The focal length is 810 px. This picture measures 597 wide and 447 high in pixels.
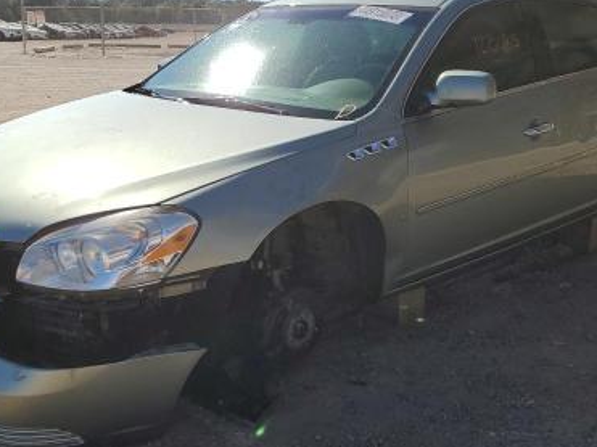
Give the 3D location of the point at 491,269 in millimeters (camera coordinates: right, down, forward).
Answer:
(999, 239, 4217)

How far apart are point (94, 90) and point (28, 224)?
13.3 m

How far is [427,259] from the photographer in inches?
144

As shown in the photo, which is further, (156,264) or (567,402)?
(567,402)

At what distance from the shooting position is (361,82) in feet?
11.6

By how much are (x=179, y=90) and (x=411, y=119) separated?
122 cm

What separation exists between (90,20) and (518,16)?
39957 mm

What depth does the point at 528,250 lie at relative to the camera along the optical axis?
5079 mm

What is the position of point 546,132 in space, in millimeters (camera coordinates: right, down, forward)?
(1255, -459, 4167)

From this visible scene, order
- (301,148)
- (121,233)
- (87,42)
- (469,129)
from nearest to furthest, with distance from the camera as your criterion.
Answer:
(121,233)
(301,148)
(469,129)
(87,42)

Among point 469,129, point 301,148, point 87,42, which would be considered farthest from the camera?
point 87,42

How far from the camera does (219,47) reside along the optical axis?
14.1 ft

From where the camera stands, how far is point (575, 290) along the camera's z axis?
4540 mm

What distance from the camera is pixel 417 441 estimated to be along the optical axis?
302 cm

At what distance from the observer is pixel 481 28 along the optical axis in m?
3.96

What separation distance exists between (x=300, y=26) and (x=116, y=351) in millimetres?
2189

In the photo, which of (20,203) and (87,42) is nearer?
(20,203)

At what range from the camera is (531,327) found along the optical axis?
4053 millimetres

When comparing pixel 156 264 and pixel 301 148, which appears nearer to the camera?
pixel 156 264

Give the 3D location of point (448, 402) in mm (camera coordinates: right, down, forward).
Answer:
(611, 734, 3300)

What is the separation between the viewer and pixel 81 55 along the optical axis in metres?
29.4

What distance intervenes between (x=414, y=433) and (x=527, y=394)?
0.59m

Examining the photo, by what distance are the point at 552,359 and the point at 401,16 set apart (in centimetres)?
173
